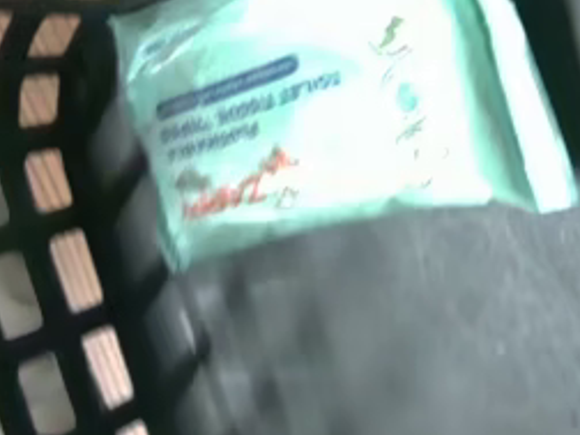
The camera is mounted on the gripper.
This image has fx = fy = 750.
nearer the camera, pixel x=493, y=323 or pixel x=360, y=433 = Pixel x=493, y=323
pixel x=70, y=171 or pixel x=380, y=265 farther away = Pixel x=70, y=171
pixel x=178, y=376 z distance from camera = 27.8cm
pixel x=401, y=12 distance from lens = 16.6cm
